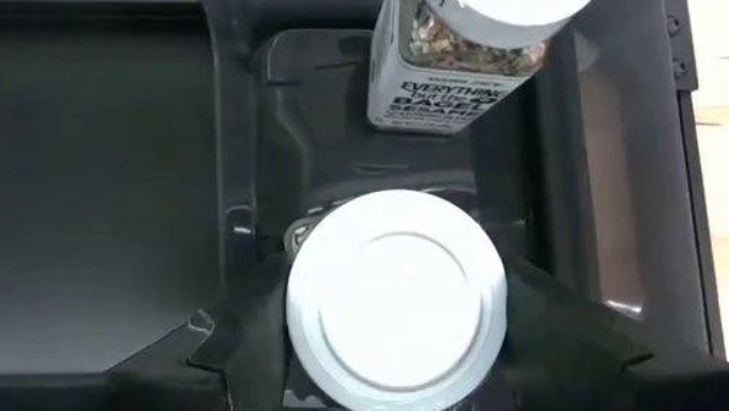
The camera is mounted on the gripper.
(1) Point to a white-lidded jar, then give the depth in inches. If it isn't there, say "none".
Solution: column 398, row 303, 3.7 inches
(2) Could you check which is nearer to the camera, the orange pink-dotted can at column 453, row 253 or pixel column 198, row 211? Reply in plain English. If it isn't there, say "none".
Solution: none
